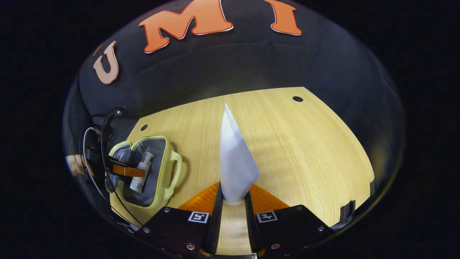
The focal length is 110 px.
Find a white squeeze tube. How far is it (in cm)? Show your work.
Position in the image: (238, 167)
Edge pixels: (220, 154), (251, 154)
Span in the image = 251 - 220 = 31 px
True span: about 2.5 cm
Depth = focal length * true span / span in the image = 110 * 2.5 / 31 = 8.9 cm
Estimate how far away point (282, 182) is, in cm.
25.8
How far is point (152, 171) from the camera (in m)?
0.324
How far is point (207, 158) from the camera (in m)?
0.355
